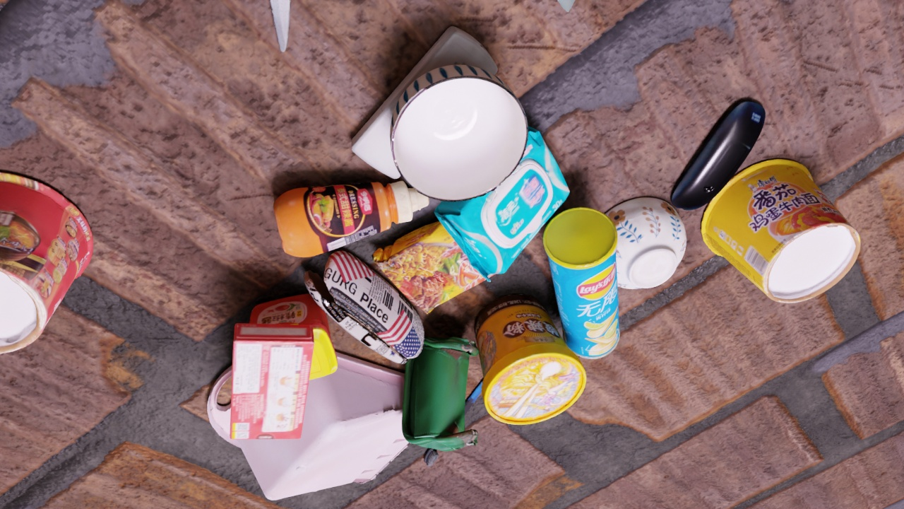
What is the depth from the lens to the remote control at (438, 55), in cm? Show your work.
Edge pixels: (479, 42), (370, 166)
Real size across the view: about 15.1 cm
Apparent size = sqrt((479 - 370)^2 + (166 - 42)^2) = 165 px
Focal length: about 650 px
Distance = focal length * real size / apparent size = 650 * 15.1 / 165 = 59.5 cm
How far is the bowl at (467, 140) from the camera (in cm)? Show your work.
Edge pixels: (390, 132), (528, 132)
Real size across the view: about 11.9 cm
Apparent size = 528 - 390 = 138 px
Distance = focal length * real size / apparent size = 650 * 11.9 / 138 = 56.1 cm
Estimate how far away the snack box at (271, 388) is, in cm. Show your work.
Edge pixels: (270, 324), (270, 438)
Real size across the view: about 11.7 cm
Apparent size = 438 - 324 = 114 px
Distance = focal length * real size / apparent size = 650 * 11.7 / 114 = 66.7 cm
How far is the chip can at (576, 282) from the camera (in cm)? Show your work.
Edge pixels: (572, 208), (607, 354)
Real size across the view: about 16.5 cm
Apparent size = sqrt((607 - 572)^2 + (354 - 208)^2) = 150 px
Distance = focal length * real size / apparent size = 650 * 16.5 / 150 = 71.5 cm
